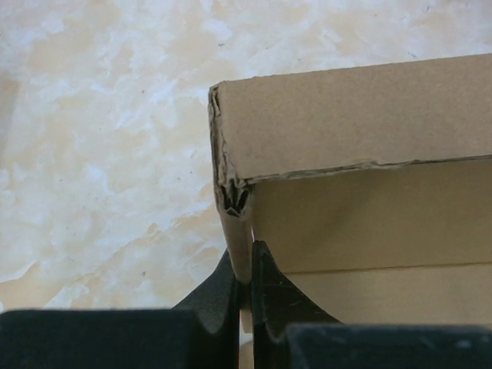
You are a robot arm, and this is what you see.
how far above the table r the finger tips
Approximately 0.050 meters.
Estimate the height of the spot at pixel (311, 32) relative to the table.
Approximately 0.000 meters.
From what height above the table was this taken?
Approximately 0.196 meters.
